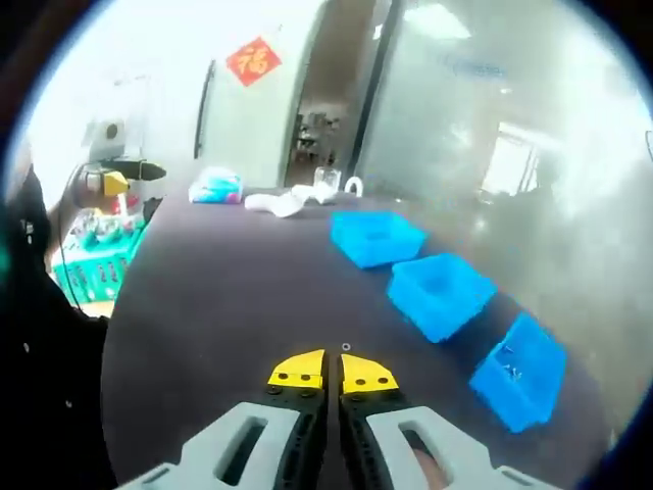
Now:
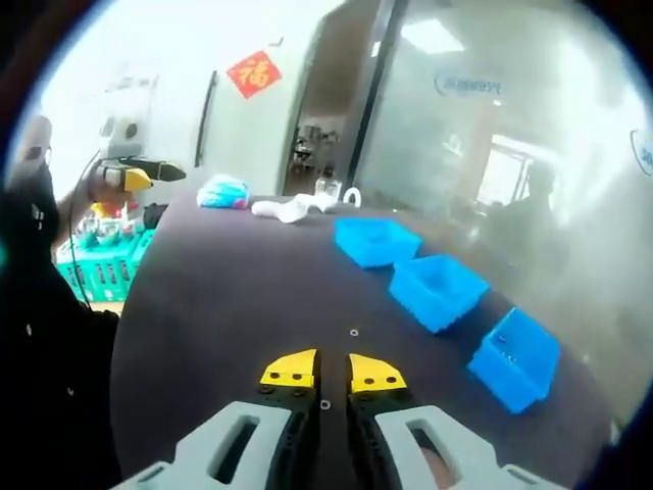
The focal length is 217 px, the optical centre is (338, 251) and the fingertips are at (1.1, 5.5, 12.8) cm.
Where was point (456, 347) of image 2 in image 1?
[458, 359]
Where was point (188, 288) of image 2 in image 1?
[177, 292]
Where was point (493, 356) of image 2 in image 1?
[496, 375]
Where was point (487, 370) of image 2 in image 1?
[489, 387]
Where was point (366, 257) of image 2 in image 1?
[365, 257]
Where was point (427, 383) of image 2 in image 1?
[423, 392]
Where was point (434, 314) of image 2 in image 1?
[435, 323]
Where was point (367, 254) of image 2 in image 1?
[366, 253]
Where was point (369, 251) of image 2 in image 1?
[368, 250]
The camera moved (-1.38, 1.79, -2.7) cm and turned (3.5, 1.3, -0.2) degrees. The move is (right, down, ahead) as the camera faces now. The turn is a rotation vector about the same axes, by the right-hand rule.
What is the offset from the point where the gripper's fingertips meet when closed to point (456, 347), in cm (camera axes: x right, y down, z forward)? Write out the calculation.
Match in image 1: (458, 359)
Lens distortion: too large to triangulate
Depth by eye ≈ 24.4 cm
Right of the camera ≈ 16.2 cm
Down from the camera ≈ 13.2 cm
From the fingertips = (right, down, depth) - fingertips = (16.2, 13.2, 24.4) - (1.1, 5.5, 12.8) = (15.1, 7.7, 11.6) cm
Between the fingers? no
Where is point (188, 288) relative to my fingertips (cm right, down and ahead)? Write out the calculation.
Match in image 1: (177, 292)
Lens distortion: too large to triangulate
Depth by eye ≈ 22.6 cm
Right of the camera ≈ -19.2 cm
Down from the camera ≈ 4.7 cm
From the fingertips = (right, down, depth) - fingertips = (-19.2, 4.7, 22.6) - (1.1, 5.5, 12.8) = (-20.3, -0.8, 9.8) cm
Between the fingers? no
